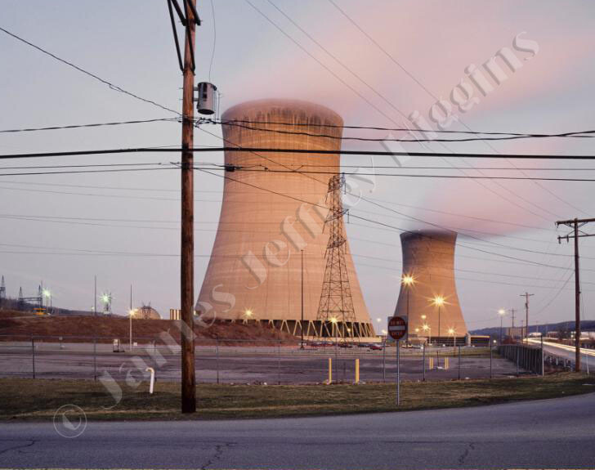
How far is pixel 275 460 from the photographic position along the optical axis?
699cm

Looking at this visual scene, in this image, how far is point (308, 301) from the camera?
61.0 meters

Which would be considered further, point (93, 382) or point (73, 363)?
point (73, 363)

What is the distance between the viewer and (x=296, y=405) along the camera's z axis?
1635 centimetres

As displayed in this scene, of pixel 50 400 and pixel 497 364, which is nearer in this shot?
pixel 50 400

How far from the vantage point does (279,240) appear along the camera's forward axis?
2134 inches

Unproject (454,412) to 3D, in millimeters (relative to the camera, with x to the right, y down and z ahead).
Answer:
(3574, 4029, 12928)

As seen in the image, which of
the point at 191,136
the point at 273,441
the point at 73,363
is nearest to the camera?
the point at 273,441

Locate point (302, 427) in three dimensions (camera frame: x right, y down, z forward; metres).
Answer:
(0.09, 3.36, 9.96)

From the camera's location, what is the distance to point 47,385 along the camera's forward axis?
72.2 ft

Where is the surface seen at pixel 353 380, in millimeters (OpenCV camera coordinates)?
(2699, 7010, 27517)

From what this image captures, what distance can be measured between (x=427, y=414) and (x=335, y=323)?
5505 centimetres

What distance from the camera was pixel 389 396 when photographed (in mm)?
18768

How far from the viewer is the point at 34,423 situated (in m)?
11.2

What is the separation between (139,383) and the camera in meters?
22.1

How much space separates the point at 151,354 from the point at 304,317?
21.6 metres

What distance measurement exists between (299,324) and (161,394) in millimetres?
52820

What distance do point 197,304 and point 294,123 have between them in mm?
25786

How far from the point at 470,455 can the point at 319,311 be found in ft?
178

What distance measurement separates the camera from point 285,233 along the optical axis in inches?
2154

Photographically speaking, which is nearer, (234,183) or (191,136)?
(191,136)

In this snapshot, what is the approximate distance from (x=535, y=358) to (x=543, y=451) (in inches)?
1119

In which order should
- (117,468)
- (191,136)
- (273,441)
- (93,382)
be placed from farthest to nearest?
(93,382), (191,136), (273,441), (117,468)
